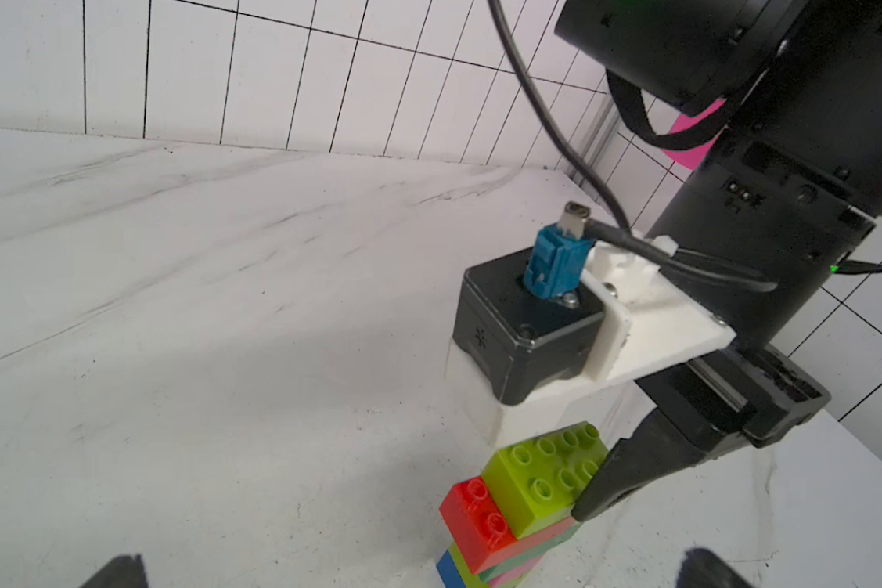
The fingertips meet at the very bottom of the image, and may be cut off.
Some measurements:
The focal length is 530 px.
the red block located at 485,540 depth along approach from fingertips (m) ... 0.092
the lime rectangular brick located at 538,472 lateral displacement from the fingertips (m) ... 0.061 right
viewer distance to the lime rectangular brick located at 538,472 (m) ... 0.232
the red block located at 485,540 lateral position vs fingertips (m) ... 0.037 right
